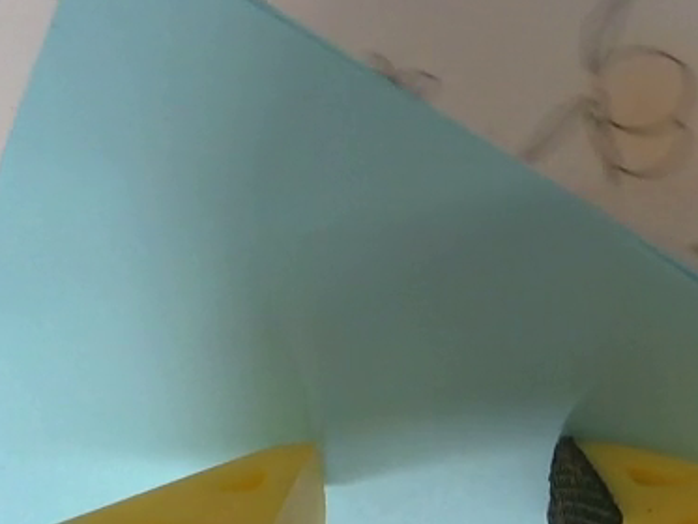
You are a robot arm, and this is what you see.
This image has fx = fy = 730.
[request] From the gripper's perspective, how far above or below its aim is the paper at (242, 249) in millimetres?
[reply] 29 millimetres up
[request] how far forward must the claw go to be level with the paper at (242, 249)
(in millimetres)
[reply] 6 millimetres
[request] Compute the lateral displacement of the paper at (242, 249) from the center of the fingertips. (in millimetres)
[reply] 24 millimetres to the left
